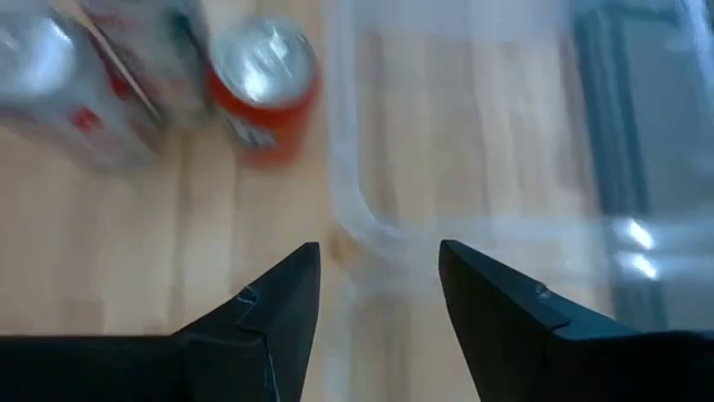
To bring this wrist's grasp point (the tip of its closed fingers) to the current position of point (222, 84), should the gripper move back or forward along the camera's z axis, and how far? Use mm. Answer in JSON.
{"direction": "forward", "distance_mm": 78}

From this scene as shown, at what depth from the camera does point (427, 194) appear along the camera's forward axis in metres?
0.333

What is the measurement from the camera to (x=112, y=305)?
0.261 meters

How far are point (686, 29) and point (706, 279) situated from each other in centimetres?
30.3

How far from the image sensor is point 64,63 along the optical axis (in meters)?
0.171

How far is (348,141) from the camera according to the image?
1.066 feet

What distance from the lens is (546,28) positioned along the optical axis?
39.9 cm

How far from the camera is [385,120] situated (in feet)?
1.105

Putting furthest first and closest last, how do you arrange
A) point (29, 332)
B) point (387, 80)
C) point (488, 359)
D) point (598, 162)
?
point (598, 162)
point (387, 80)
point (29, 332)
point (488, 359)

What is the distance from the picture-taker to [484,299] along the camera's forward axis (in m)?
0.078

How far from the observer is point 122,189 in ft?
0.908

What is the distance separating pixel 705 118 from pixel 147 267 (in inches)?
24.06

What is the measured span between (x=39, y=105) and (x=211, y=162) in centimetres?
13.1

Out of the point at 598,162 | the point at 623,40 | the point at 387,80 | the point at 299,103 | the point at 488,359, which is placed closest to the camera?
the point at 488,359

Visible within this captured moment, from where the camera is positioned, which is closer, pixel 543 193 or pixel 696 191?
pixel 543 193

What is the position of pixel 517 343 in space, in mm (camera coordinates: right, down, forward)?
(30, 27, 67)

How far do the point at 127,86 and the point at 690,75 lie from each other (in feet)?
1.928

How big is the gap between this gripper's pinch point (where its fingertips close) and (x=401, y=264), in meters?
0.212

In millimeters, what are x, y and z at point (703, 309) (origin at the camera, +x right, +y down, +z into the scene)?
(367, 115, 375)

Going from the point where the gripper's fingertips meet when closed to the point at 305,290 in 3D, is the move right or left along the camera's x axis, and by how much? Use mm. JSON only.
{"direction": "left", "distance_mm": 21}

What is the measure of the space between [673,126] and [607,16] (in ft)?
0.490

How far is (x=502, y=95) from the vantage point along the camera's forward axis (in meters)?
0.370

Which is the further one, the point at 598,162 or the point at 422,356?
the point at 598,162

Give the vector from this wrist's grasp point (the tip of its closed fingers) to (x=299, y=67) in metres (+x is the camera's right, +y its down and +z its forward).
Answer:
(-0.040, -0.091, 0.088)

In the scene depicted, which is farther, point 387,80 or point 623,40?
point 623,40

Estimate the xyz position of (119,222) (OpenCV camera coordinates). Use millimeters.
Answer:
(-177, 17, 272)

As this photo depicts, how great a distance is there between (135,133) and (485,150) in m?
0.298
